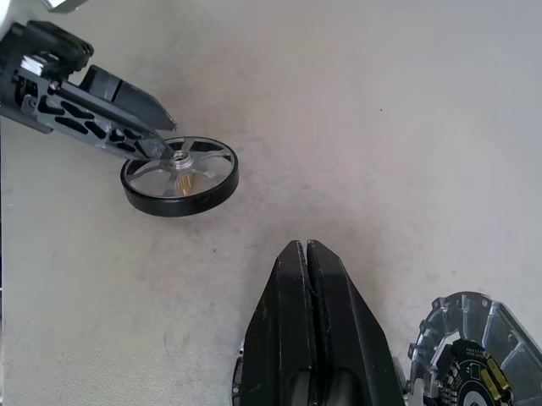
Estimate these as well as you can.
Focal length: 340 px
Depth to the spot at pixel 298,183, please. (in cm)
Roughly 27.8 cm.
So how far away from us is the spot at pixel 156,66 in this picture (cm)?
Looks like 34.3 cm.
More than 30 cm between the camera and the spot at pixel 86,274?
No
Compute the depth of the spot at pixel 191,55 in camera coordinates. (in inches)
It's about 14.1 in away.
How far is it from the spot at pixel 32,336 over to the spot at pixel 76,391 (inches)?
Estimated: 1.8 in.
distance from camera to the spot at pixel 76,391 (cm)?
Somewhere near 18.7 cm.
